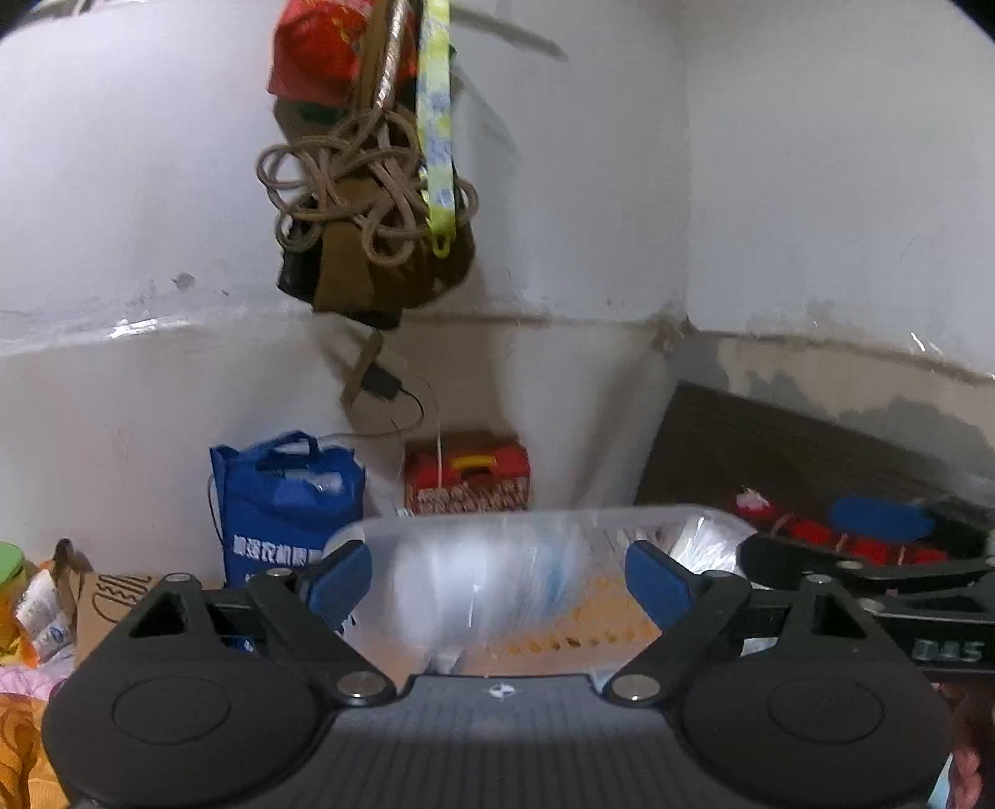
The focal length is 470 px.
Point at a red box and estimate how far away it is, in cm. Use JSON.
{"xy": [467, 476], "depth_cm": 93.1}
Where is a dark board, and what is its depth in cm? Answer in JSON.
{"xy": [809, 460], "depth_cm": 85.4}
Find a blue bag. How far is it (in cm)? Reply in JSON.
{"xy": [286, 498], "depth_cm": 66.2}
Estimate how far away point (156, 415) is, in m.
0.631
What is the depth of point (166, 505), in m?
0.674
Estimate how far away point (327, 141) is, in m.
0.491
